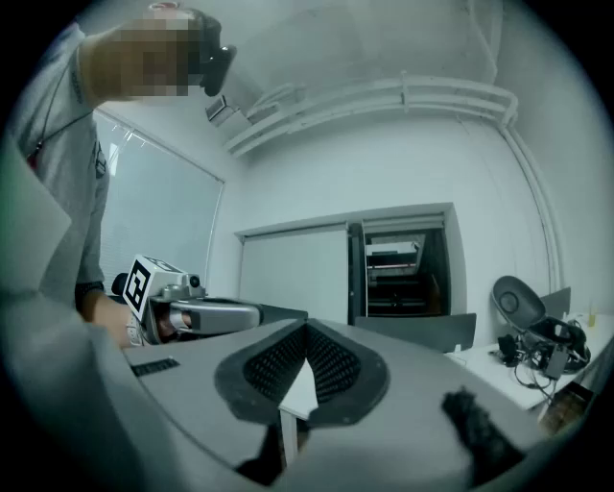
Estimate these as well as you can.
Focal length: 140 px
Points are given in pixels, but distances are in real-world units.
As the crow flies, the point at (411, 269) to the point at (383, 273) is 26.3 cm.
Looking through the camera, the point at (383, 273) is about 119.5 cm away.
The range from the camera to the point at (189, 215) is 119.7 cm.
The point at (427, 332) lies at roughly 66.0 cm from the camera.
